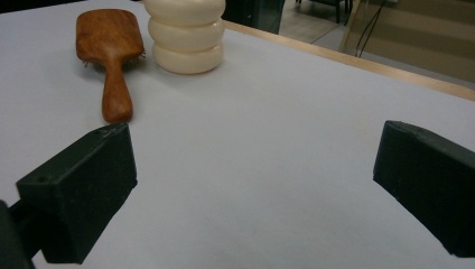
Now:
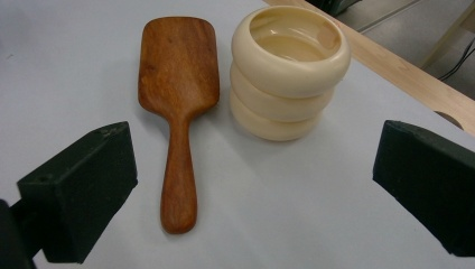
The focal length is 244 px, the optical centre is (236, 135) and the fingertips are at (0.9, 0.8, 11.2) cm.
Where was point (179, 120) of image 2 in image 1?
[112, 59]
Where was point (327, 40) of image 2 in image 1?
out of view
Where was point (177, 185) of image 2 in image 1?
[114, 91]
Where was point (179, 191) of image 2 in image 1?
[116, 93]
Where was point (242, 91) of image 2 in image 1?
[160, 36]
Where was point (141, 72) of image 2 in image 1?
[78, 38]
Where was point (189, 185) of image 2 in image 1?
[124, 91]
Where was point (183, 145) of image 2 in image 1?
[116, 72]
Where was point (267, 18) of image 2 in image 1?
out of view
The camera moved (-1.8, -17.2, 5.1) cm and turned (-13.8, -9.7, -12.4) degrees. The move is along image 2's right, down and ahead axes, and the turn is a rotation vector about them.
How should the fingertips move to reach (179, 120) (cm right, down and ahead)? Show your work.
In image 1: (112, 59)
Lens distortion: small
Corrected for the turn = (112, 59) rotated by (13.8, 9.7, 12.4) degrees = (175, -27)
Shift in y = -27 − 120 = -147 px
Pixels from centre = -27 − 135 = -162 px
Depth = (focal length × move down − pixels from centre × move ahead) / shift = (244 × (-17.2) − (-162) × 5.1) / (-147) = (-4196.8 − (-826.2)) / (-147) = -3370.6 / (-147) = 22.9 cm
Right of the camera = (x − centre x) × depth / focal length = (179 − 236) × 22.9 / 244 = -5.3 cm
Down from the camera = (y − centre y) × depth / focal length = (120 − 135) × 22.9 / 244 = -1.4 cm
From the fingertips = (right, down, depth) − fingertips = (-5.3, -1.4, 22.9) − (0.9, 0.8, 11.2) = (-6.2, -2.2, 11.7) cm
Would closing now pinch that exact spot? no
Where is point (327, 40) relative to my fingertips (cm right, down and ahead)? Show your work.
In image 1: out of view, so can't triangulate
Depth by eye ≈ 22.0 cm
Right of the camera = (x − centre x) × depth / focal length = (327 − 236) × 22.0 / 244 = 8.2 cm
Down from the camera = (y − centre y) × depth / focal length = (40 − 135) × 22.0 / 244 = -8.6 cm
From the fingertips = (right, down, depth) − fingertips = (8.2, -8.6, 22.0) − (0.9, 0.8, 11.2) = (7.3, -9.4, 10.8) cm
Would closing now pinch that exact spot? no
